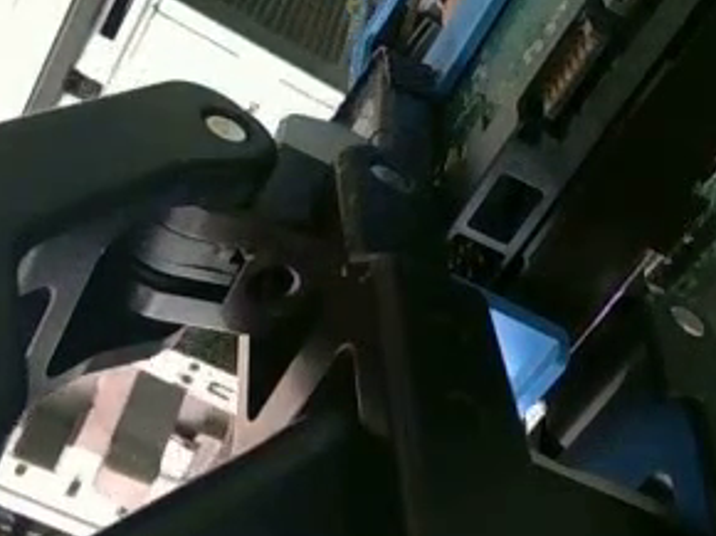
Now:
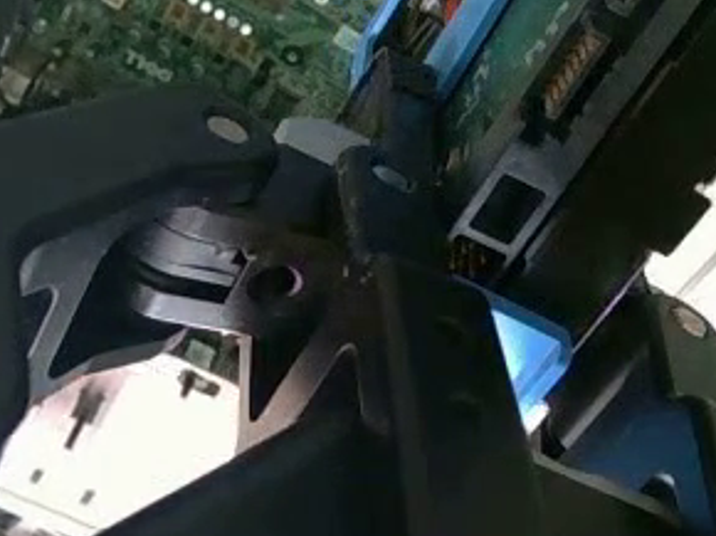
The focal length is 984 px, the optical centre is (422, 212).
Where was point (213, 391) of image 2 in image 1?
hidden
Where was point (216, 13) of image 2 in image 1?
hidden
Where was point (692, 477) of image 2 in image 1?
on the gripper
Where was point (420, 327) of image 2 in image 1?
on the gripper
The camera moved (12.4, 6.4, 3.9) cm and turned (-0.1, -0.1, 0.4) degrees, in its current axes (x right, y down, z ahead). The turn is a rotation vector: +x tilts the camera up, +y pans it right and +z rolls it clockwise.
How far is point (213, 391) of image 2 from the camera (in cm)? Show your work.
Match in image 1: hidden, so can't triangulate
Estimated depth ≈ 42.1 cm
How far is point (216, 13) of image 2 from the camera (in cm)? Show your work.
Match in image 1: hidden, so can't triangulate
Estimated depth ≈ 48.6 cm
